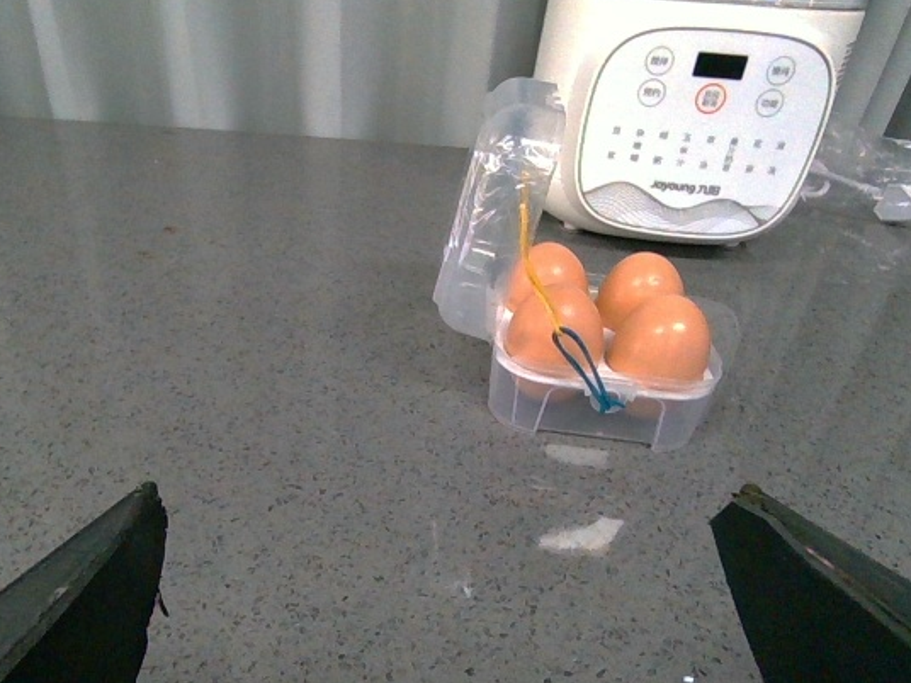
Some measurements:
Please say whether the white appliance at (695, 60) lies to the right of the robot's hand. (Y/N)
Y.
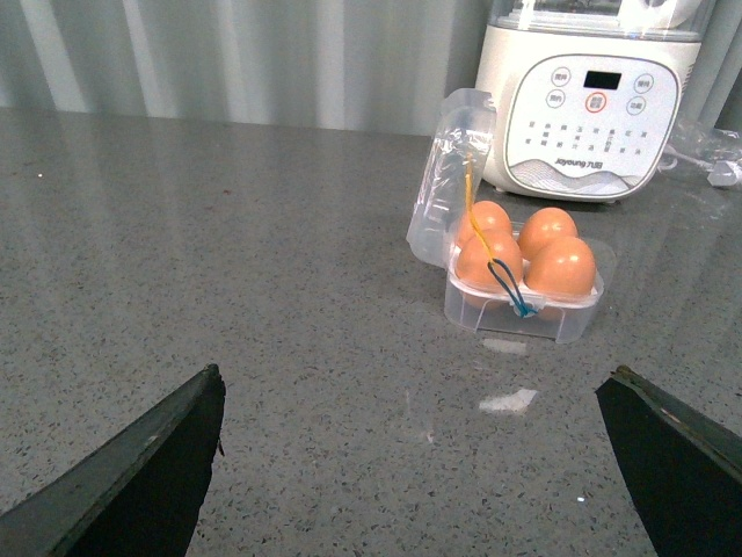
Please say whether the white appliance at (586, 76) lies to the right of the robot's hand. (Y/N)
Y.
